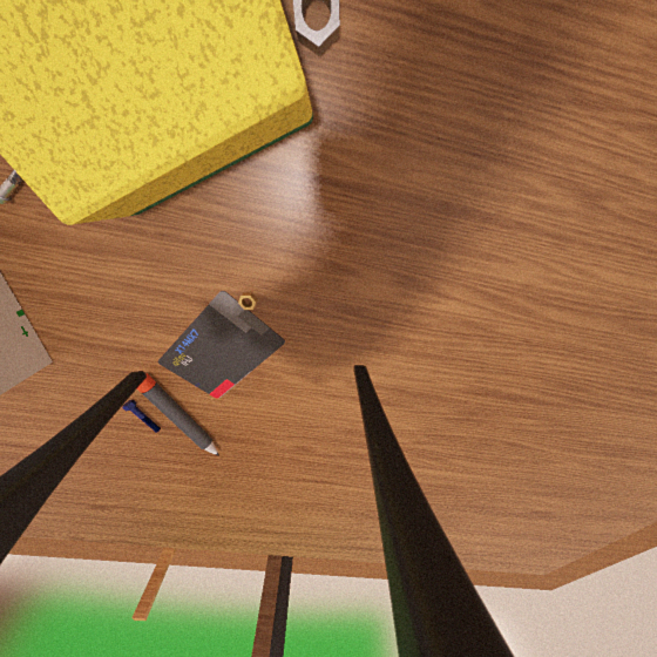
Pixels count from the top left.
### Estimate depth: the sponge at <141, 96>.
approx. 72 millimeters

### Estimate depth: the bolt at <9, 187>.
approx. 116 millimeters

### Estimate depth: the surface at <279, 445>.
approx. 231 millimeters

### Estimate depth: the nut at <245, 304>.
approx. 151 millimeters

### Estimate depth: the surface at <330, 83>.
approx. 100 millimeters

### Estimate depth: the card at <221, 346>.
approx. 169 millimeters

